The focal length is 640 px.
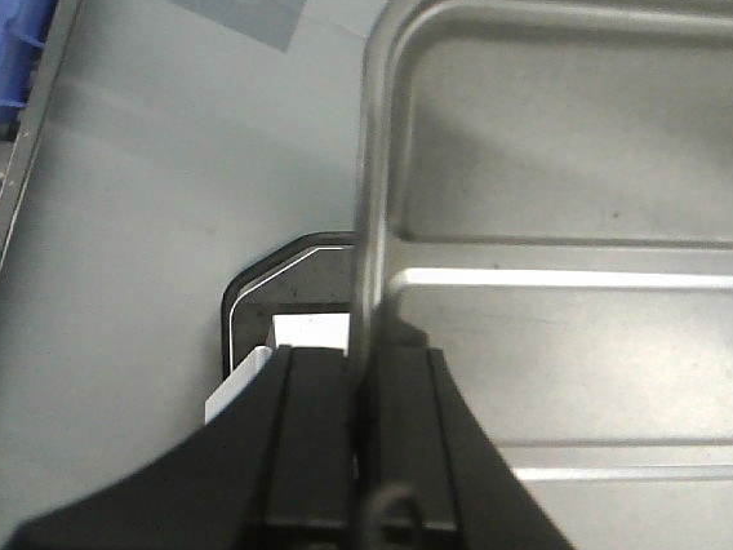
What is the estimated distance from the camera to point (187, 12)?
90.5cm

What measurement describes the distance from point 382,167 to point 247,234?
0.853 metres

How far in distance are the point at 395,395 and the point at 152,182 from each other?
0.891m

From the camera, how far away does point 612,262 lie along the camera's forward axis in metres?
0.166

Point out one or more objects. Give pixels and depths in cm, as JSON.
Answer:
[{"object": "tray", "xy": [567, 168], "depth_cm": 15.8}]

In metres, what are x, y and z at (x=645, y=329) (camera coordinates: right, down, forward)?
(0.073, 0.014, 0.171)

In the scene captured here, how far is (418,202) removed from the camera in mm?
153

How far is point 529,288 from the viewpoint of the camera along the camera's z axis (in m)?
0.162

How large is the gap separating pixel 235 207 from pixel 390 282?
83.3 cm

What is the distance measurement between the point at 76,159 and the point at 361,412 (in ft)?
2.994

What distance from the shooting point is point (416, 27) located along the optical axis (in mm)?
136

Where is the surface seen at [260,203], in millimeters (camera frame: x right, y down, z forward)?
(-162, -109, 963)

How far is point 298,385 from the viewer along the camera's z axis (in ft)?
0.352

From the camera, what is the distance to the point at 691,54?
15.4 cm

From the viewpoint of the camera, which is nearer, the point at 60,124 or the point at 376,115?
the point at 376,115

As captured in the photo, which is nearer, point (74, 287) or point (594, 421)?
point (594, 421)

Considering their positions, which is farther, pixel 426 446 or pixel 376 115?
pixel 376 115

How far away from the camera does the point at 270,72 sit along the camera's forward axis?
3.036ft
